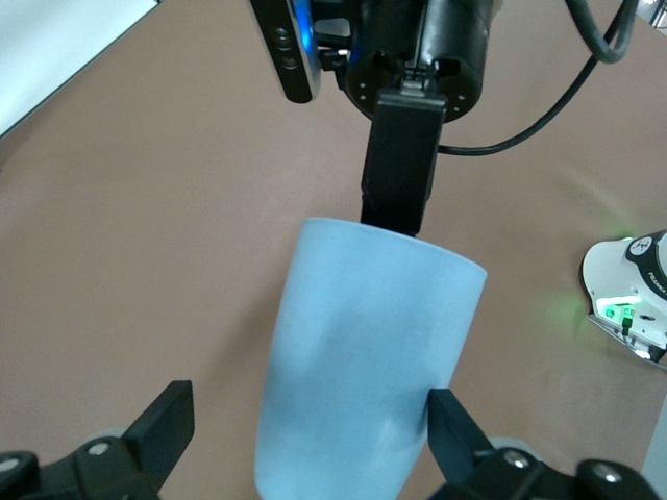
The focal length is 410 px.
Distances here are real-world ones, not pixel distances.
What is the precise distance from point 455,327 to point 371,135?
0.09 metres

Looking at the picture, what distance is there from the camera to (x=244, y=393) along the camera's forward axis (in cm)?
60.5

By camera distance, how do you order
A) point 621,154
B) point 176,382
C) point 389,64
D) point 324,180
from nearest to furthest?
point 176,382, point 389,64, point 324,180, point 621,154

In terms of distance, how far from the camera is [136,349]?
0.59 m

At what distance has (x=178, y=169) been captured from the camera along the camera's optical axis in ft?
2.18

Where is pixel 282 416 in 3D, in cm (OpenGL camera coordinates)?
(-2.1, -6.2, -15.4)

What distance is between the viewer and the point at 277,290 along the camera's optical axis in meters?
0.65

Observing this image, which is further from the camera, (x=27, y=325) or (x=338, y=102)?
(x=338, y=102)

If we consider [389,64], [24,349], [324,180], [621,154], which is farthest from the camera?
[621,154]

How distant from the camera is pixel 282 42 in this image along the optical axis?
190 millimetres

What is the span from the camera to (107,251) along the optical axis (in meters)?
0.61

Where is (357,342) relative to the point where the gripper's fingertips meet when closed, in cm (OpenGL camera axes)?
(1.8, 3.1, 2.2)

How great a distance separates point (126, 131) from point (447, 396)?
69.7cm

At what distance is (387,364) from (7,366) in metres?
0.63

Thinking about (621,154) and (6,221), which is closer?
(6,221)

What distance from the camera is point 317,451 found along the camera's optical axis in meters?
0.15

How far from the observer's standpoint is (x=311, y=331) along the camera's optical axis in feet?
0.49

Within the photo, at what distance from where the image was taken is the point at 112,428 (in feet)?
1.83

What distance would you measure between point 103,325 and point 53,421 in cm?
13.8

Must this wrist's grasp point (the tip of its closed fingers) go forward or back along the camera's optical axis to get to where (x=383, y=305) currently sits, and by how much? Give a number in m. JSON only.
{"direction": "back", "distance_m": 0.024}

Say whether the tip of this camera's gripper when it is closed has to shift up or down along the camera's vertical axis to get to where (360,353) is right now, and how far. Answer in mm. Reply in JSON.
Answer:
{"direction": "up", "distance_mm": 27}

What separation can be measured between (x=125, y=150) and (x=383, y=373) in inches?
26.05

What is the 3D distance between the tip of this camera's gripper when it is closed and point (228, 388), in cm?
48.3

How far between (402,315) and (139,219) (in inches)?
23.64

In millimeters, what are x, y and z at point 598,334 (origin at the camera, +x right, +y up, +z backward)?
(493, -151, -753)

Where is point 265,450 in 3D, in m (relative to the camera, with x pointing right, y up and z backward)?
(-0.028, -0.078, -0.160)
